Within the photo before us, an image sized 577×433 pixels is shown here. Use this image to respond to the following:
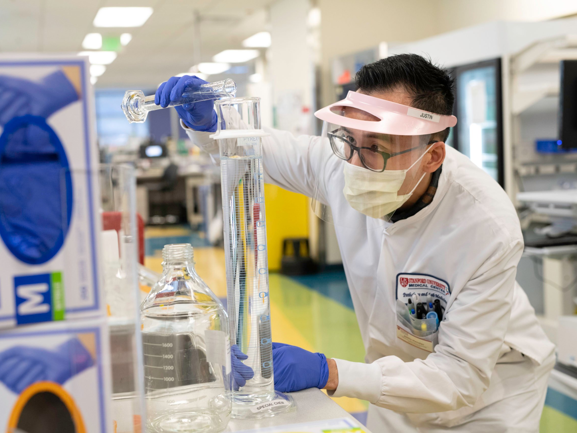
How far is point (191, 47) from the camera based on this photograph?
9.31 meters

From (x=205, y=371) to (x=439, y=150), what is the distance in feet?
2.36

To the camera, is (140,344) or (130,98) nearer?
(140,344)

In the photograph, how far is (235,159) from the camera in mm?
729

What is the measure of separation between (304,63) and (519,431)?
4.98m

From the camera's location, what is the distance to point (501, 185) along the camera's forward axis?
4192mm

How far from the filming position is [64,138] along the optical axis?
45 centimetres

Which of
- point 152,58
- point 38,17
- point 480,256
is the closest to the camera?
point 480,256

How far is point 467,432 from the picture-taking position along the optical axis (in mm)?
1249

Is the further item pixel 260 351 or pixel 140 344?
pixel 260 351

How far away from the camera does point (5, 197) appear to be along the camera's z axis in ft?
1.46

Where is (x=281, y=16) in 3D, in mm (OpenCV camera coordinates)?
(-85, -2270, 6140)

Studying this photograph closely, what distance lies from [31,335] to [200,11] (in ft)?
22.8

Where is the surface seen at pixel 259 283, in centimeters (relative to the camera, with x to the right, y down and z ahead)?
(-4, 9, 73)

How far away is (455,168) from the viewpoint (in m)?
1.26

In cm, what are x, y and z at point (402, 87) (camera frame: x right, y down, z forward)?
(24, -27, 113)

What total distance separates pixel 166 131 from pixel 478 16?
11508 mm

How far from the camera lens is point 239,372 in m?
0.74

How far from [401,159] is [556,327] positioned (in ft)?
7.88

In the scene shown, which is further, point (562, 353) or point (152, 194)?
point (152, 194)

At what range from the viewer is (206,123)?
1205 mm

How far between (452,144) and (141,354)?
4551 millimetres

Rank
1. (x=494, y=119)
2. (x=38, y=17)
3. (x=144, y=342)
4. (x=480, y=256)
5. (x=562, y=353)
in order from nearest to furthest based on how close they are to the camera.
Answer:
(x=144, y=342) < (x=480, y=256) < (x=562, y=353) < (x=494, y=119) < (x=38, y=17)
